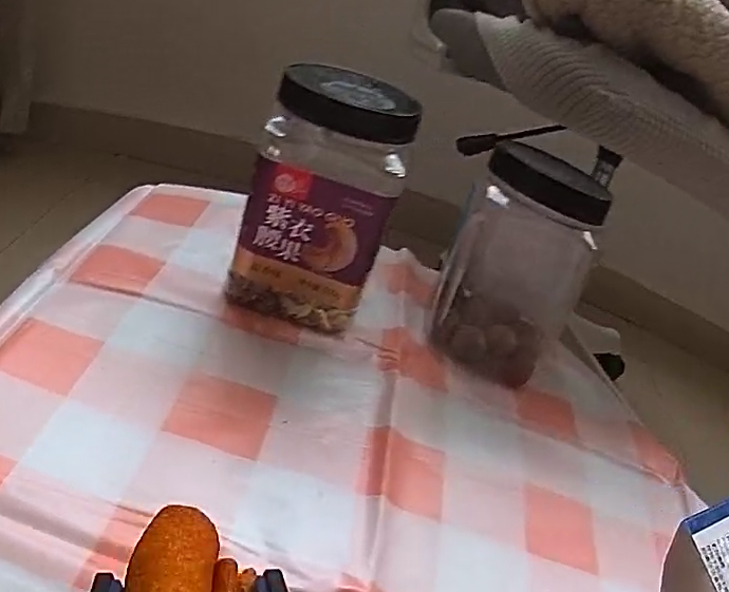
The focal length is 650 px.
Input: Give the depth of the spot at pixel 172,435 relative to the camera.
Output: approximately 13.2 in
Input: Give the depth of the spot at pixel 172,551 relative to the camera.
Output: approximately 4.1 in
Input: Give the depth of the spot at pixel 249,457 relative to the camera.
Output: approximately 13.4 in
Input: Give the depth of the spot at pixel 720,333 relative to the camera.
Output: approximately 56.6 in
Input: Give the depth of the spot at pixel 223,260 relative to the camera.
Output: approximately 19.9 in
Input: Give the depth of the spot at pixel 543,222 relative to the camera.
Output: approximately 17.3 in
